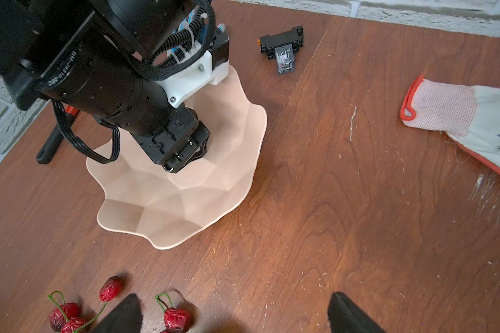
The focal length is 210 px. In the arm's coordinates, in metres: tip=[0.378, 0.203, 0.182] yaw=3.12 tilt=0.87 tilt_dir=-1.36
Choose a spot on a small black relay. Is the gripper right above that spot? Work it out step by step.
Small black relay: pixel (281, 46)
Where the gripper would land: (270, 283)
Gap right in the picture ≈ 0.041 m
Gap up in the picture ≈ 0.334 m
Picture right, in the arm's axes = (cos(yaw), sin(yaw)) = (cos(3.12), sin(3.12)) = (-1.000, 0.022)
Picture up, in the arm's axes = (-sin(yaw), cos(yaw)) = (-0.022, -1.000)
Move = gap right × picture right + gap up × picture up = 0.041 × (-1.000, 0.022) + 0.334 × (-0.022, -1.000) = (-0.048, -0.333) m
Target = tip + move = (0.378, 0.203) + (-0.048, -0.333) = (0.330, -0.130) m
Length of the move = √((-0.048)² + (-0.333)²) = 0.336 m
Lined up (within 0.02 m)? 0.336 ≥ 0.02, so no
